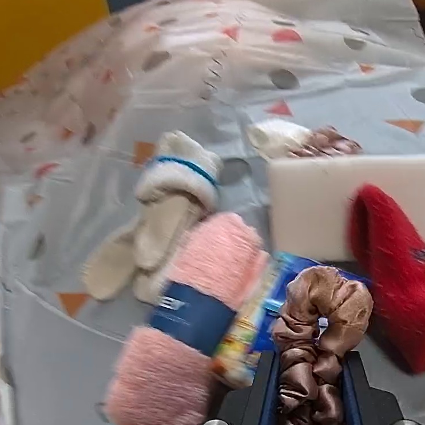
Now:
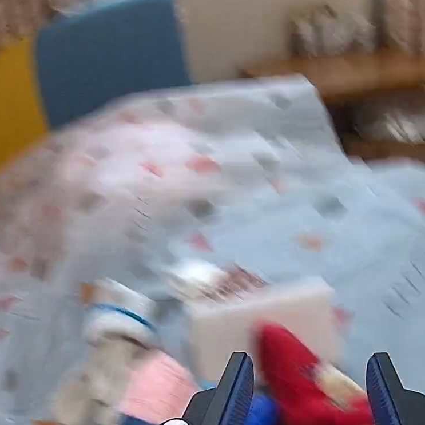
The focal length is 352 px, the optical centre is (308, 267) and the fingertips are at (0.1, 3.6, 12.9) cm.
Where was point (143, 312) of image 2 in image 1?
[209, 167]
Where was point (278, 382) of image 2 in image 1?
[378, 256]
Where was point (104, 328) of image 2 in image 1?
[160, 180]
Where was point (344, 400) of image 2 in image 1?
out of view
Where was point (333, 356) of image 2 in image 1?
out of view
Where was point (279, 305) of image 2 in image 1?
[385, 168]
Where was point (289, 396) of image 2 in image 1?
[392, 275]
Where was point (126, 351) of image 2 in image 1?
[184, 209]
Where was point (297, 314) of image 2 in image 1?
[405, 184]
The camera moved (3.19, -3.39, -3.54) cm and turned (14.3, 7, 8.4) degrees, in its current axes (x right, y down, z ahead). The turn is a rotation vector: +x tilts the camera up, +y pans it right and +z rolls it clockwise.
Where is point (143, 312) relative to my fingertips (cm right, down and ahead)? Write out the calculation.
Same point in image 1: (209, 167)
Lens distortion: too large to triangulate
Estimated depth ~ 25.3 cm
Right of the camera ~ -12.9 cm
Down from the camera ~ 3.5 cm
From the fingertips = (right, down, depth) - fingertips = (-12.9, 3.5, 25.3) - (0.1, 3.6, 12.9) = (-13.0, -0.1, 12.4) cm
Between the fingers? no
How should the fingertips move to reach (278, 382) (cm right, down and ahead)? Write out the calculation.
Same point in image 1: (378, 256)
Lens distortion: small
Without the rotation = (378, 256) rotated by (-14.3, -7, -8.4) degrees = (339, 337)
Disparity in x = 339 - 278 = 61 px
Pixels from centre = 339 - 308 = 31 px
Depth = (focal length * move right - pixels from centre * move ahead) / disparity = (352 * 3.19 - 31 * (-3.54)) / 61 = (1122.88 - (-109.74)) / 61 = 1232.62 / 61 = 20.2 cm
Right of the camera ~ -1.8 cm
Down from the camera ~ 6.9 cm
From the fingertips = (right, down, depth) - fingertips = (-1.8, 6.9, 20.2) - (0.1, 3.6, 12.9) = (-1.9, 3.3, 7.3) cm
Between the fingers? no
